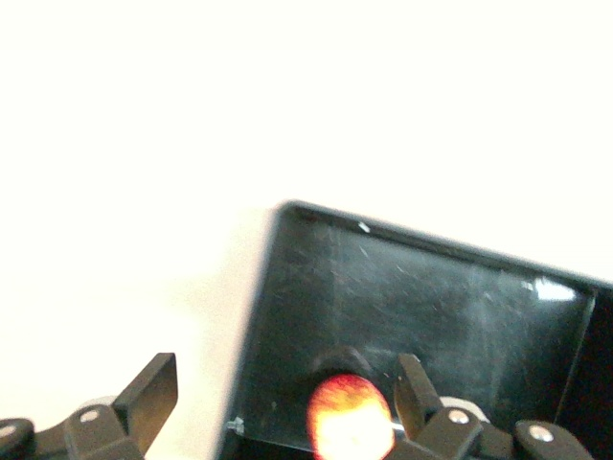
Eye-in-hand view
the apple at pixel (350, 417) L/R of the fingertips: right
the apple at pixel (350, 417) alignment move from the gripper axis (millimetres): 42 right, 92 down
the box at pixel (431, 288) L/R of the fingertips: right
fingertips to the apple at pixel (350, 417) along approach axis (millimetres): 118
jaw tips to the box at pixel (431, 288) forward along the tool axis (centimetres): 18
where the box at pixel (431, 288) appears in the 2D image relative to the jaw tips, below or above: above
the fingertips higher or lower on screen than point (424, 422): higher
